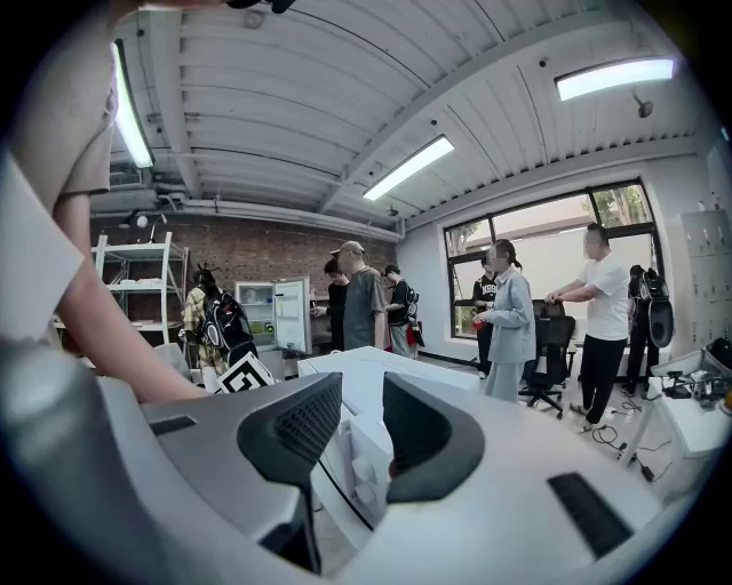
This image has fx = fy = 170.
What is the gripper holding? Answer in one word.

Nothing

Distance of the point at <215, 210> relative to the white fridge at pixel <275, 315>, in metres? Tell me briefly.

Estimated: 1.75 metres.

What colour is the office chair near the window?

The office chair is black.

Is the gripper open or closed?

It is open

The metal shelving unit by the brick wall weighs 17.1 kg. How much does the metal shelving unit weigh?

17.1 kg

